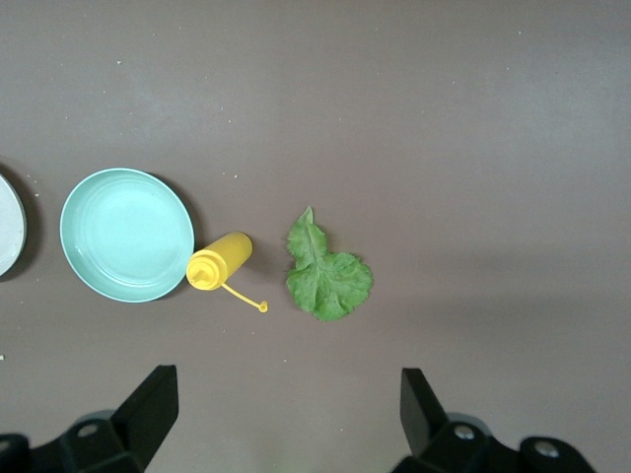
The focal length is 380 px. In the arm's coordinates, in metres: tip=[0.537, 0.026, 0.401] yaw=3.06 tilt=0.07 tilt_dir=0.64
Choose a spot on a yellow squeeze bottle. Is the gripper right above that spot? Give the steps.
Yellow squeeze bottle: at (213, 263)
Going straight down, the gripper lands at: (321, 235)
Gap right in the image: about -0.116 m
Gap up in the image: about -0.009 m
Image right, in the arm's axes = (cos(yaw), sin(yaw)) = (cos(3.06), sin(3.06)) = (-0.997, 0.082)
Image up, in the arm's axes = (-sin(yaw), cos(yaw)) = (-0.082, -0.997)
Move = gap right * image right + gap up * image up = -0.116 * (-0.997, 0.082) + (-0.009) * (-0.082, -0.997) = (0.116, -0.001) m
Target = tip + move = (0.537, 0.026) + (0.116, -0.001) = (0.653, 0.025) m
Distance to move = sqrt(0.116^2 + (-0.001)^2) = 0.116 m
Lined up (within 0.02 m)? 0.116 >= 0.02, so no
